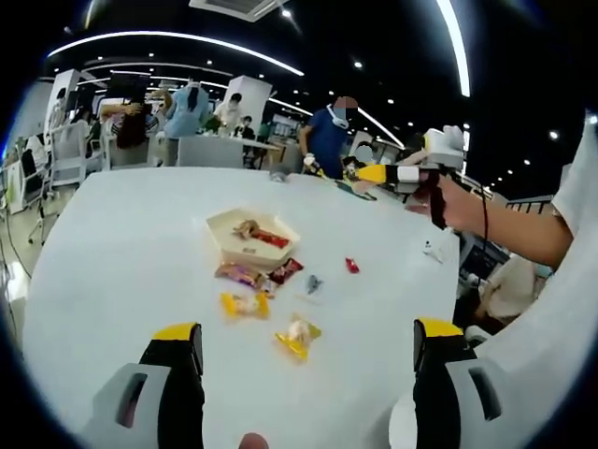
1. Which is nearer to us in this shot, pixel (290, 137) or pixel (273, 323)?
pixel (273, 323)
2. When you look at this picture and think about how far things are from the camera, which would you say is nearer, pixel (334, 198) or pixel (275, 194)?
pixel (275, 194)
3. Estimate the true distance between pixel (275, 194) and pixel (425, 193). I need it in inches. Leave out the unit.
24.9
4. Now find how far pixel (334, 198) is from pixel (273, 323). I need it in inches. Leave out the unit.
33.9
